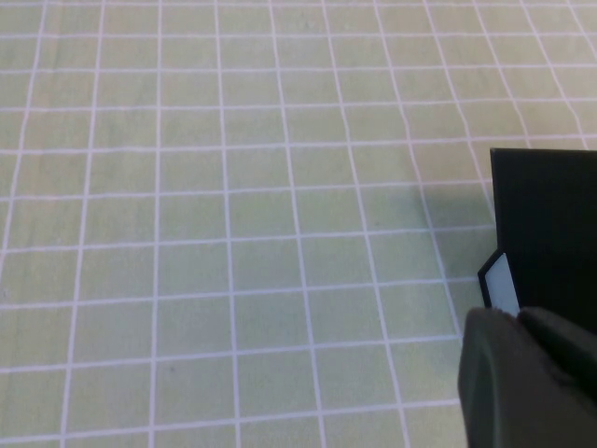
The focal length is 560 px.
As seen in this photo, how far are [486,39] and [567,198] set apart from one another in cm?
22.2

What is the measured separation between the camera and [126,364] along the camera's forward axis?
34.3 cm

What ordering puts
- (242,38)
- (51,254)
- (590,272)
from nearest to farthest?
(590,272)
(51,254)
(242,38)

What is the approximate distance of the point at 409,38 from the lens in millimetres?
513

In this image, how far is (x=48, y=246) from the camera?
38.1cm

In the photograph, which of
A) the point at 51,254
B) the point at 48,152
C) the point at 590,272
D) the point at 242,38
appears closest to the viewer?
the point at 590,272

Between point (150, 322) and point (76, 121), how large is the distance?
0.182 metres

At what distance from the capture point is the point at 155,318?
35.9cm

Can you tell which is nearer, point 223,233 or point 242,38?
point 223,233

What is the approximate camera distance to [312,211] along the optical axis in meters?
0.409

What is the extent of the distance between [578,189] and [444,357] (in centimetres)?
13.6

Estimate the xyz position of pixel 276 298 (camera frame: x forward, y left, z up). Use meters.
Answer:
(0.371, 0.012, -0.043)

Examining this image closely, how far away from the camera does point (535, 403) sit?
74 millimetres

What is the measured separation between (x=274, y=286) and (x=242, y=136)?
0.133 metres

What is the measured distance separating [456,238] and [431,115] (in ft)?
0.389

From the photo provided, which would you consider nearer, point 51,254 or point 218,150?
point 51,254

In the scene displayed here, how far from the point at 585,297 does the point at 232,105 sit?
29.1cm

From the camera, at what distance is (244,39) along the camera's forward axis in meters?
0.500

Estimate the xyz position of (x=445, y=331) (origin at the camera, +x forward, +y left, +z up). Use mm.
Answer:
(365, -97, -64)

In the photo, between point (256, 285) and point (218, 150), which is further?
point (218, 150)

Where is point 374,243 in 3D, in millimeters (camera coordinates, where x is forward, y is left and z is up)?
(397, -56, -7)

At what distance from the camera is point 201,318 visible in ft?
1.183

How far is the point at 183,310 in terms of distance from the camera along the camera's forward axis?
36.3 cm
